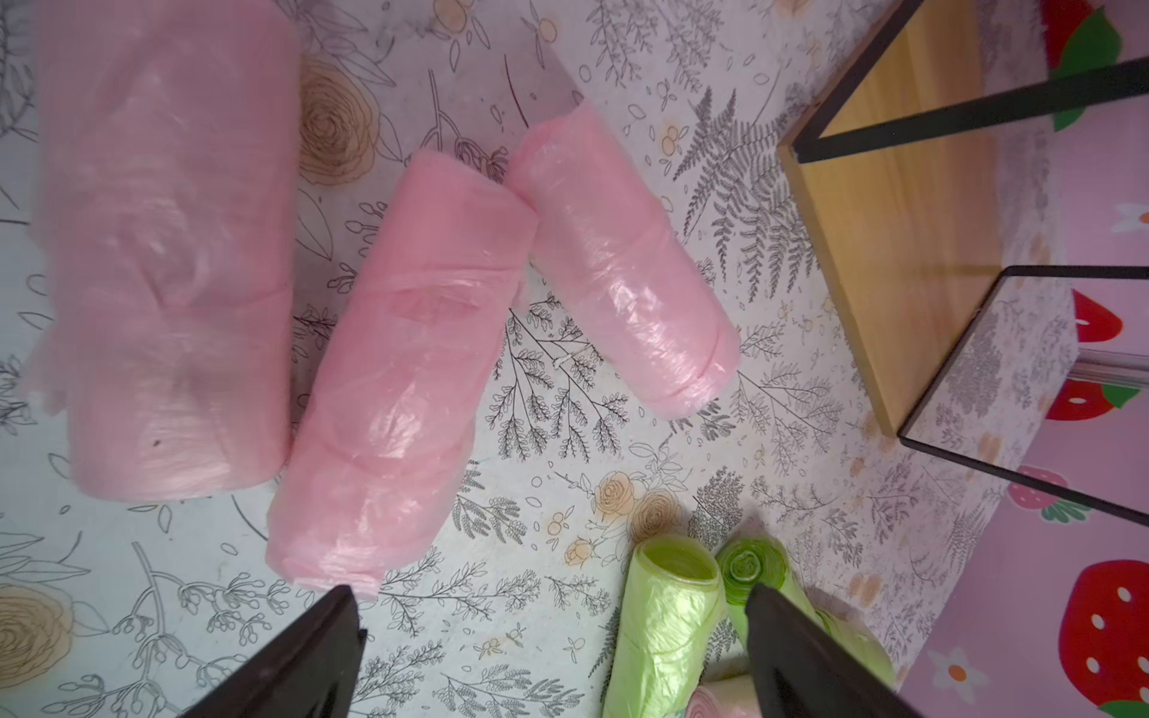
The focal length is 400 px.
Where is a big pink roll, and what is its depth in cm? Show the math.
Position in the image: (632, 290)
Endpoints: (564, 304), (671, 229)
Span in pixels = sqrt((671 - 564)**2 + (304 - 229)**2) = 131 px
Actual span ~ 5.3 cm
Depth = focal length * actual span / span in pixels = 400 * 5.3 / 131 = 16.2 cm
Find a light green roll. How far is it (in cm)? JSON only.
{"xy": [751, 559], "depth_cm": 28.1}
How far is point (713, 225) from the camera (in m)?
0.232
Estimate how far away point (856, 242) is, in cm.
27.7
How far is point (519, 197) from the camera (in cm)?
14.2
